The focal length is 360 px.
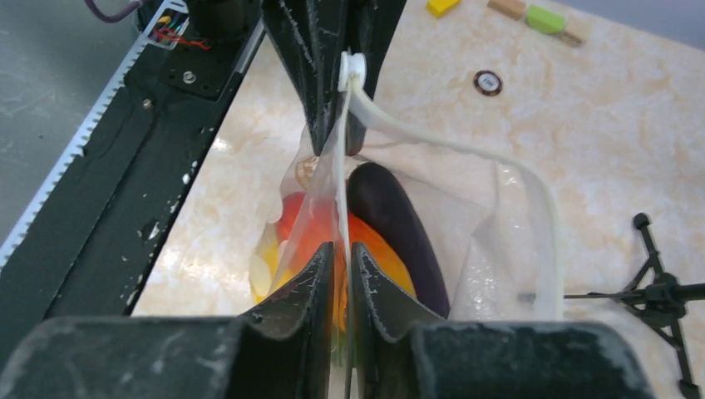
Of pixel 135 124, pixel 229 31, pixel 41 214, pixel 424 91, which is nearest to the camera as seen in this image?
pixel 41 214

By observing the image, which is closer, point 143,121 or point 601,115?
point 143,121

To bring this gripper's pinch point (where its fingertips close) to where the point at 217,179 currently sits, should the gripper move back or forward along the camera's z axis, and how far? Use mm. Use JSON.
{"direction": "forward", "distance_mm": 234}

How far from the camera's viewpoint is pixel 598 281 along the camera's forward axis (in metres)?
0.401

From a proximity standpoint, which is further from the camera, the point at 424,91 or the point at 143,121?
the point at 424,91

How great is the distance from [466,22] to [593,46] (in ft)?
0.642

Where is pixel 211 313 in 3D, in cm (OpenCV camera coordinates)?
(-13.3, 10.6, 33.8)

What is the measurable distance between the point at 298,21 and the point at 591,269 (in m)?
0.416

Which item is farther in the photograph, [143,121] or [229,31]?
[229,31]

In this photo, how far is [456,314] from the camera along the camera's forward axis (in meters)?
0.367

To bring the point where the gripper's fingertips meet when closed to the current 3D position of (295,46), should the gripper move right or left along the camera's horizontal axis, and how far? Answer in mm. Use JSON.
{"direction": "left", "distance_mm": 23}

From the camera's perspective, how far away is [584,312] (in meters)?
0.386

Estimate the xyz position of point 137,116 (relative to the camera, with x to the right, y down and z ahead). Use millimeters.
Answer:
(-234, -93, 387)

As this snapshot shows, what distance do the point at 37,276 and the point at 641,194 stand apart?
66.6 centimetres

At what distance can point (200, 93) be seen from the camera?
40.4 centimetres

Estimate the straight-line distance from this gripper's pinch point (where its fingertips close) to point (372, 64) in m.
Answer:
0.079

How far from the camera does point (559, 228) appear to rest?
0.412 metres

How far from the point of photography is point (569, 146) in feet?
1.501

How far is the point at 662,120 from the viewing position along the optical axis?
19.43 inches

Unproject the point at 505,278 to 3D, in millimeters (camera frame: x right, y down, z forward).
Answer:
(165, 82, 387)

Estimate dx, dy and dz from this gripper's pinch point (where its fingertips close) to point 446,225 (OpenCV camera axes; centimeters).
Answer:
(10.7, 0.6, 25.0)

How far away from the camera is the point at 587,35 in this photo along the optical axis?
51.0 centimetres

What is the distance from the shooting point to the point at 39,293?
1.042ft

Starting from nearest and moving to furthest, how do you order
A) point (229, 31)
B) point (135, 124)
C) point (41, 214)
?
point (41, 214) → point (135, 124) → point (229, 31)

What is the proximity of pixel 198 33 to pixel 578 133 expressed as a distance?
49.3 cm

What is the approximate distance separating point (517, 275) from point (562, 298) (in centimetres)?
5.1

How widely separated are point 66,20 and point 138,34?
8.2cm
